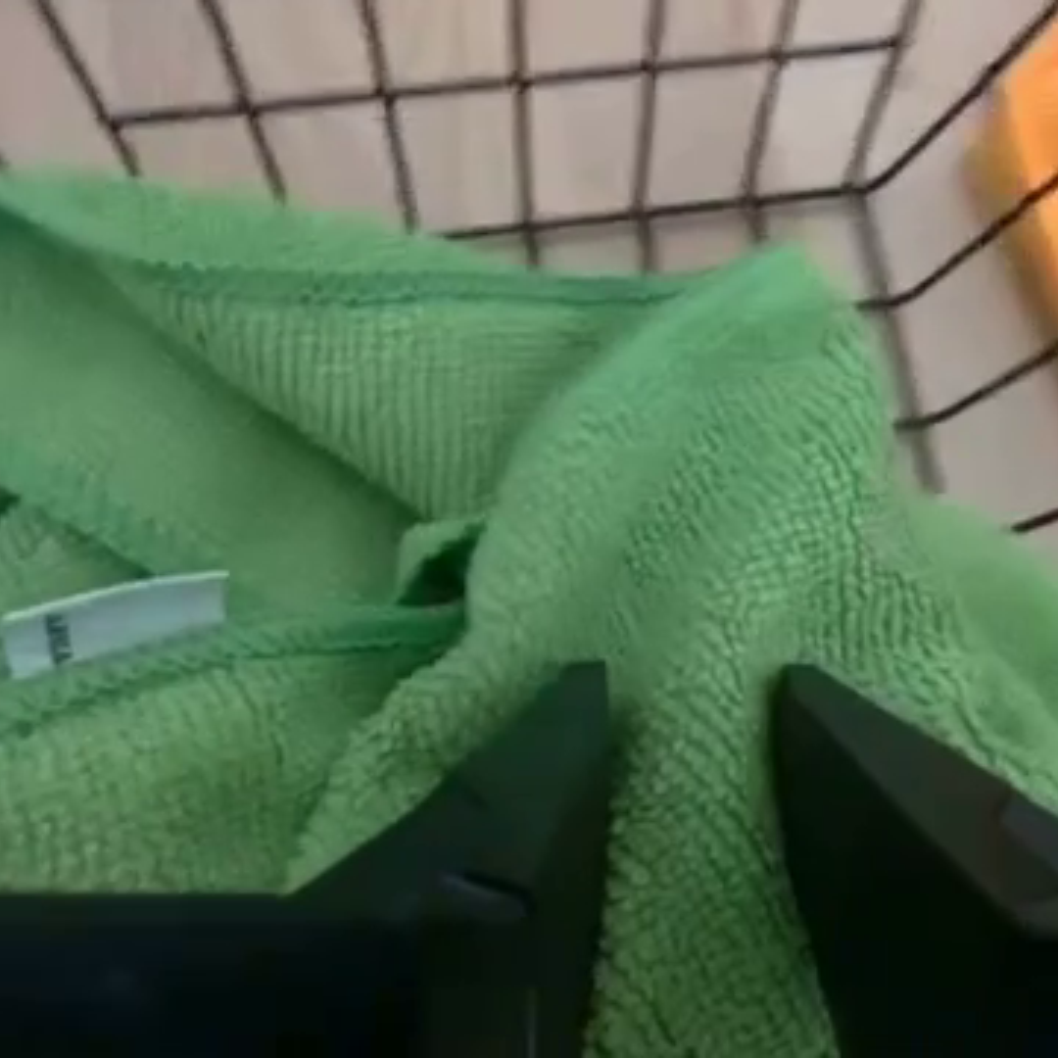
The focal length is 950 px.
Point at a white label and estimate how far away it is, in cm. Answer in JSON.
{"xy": [110, 624], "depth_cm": 11.2}
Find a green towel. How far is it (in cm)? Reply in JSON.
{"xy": [692, 636], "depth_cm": 9.4}
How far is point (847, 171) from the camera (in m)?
0.212
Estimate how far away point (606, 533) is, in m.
0.099
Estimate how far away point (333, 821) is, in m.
0.090
